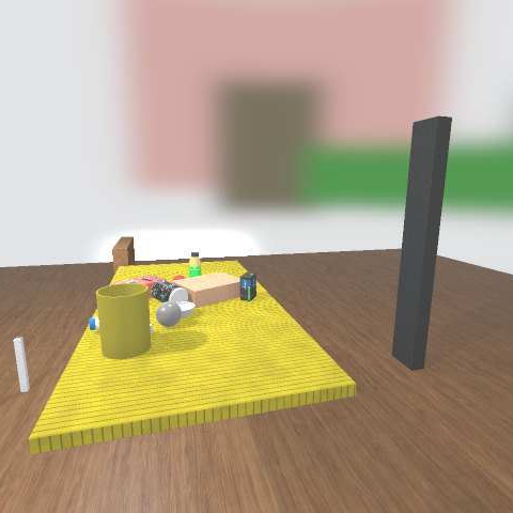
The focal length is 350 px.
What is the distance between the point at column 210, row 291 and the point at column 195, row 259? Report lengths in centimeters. 25 cm
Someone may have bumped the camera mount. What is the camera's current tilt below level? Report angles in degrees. 12°
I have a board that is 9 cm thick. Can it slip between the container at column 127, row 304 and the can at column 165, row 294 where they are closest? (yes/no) Yes
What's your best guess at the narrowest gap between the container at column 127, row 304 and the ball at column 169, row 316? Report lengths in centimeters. 6 cm
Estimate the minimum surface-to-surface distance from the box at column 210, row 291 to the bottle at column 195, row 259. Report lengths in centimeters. 7 cm
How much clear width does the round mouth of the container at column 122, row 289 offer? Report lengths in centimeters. 10 cm
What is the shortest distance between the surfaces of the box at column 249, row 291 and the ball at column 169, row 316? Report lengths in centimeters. 24 cm
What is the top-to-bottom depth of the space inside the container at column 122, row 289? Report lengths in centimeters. 14 cm
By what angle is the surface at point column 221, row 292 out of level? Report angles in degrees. 89°
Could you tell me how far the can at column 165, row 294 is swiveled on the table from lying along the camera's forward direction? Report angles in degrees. 42°
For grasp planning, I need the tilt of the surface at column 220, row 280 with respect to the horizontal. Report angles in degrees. 2°
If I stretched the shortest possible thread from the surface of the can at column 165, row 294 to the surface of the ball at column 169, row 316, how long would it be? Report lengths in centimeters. 8 cm
